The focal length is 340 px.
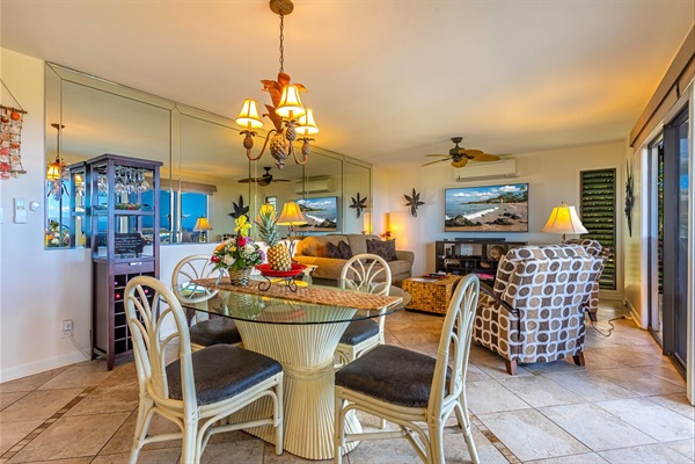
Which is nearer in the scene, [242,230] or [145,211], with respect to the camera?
[242,230]

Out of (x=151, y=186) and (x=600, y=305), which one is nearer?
(x=151, y=186)

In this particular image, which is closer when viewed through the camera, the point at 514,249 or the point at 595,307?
the point at 514,249

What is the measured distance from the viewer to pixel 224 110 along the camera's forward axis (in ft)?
12.5

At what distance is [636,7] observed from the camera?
2.02 meters

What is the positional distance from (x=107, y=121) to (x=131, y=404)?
2.43m

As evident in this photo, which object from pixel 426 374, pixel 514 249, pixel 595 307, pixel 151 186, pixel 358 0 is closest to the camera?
pixel 426 374

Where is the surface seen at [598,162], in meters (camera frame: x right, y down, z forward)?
(4.01, -1.10, 5.42)

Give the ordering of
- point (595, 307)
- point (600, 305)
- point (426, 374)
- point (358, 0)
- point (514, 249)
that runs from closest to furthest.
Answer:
point (426, 374), point (358, 0), point (514, 249), point (595, 307), point (600, 305)

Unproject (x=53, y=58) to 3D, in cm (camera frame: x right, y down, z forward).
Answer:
(-229, -135, 264)

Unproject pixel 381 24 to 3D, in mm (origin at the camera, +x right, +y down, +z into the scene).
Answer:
(219, -1326, 2176)

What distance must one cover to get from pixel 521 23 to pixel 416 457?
2616 mm

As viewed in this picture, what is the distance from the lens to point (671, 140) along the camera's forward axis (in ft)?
9.80

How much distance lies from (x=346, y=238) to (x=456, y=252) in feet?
7.38

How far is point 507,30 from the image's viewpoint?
225 cm

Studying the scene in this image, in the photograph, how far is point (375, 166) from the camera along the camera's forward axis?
7082 millimetres

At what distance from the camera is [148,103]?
11.0 ft

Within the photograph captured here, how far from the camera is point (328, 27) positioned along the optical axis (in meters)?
2.20

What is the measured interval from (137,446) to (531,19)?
311 cm

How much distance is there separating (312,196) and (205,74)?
303 cm

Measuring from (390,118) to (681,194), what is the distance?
2754mm

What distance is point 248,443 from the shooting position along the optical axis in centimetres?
180

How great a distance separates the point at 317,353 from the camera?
5.77 ft
